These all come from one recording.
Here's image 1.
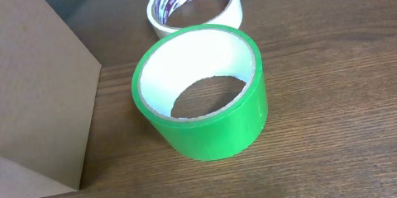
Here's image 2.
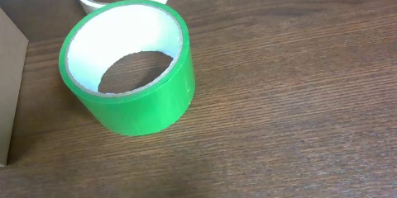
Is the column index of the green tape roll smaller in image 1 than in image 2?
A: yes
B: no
B: no

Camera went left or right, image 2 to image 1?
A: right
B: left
B: left

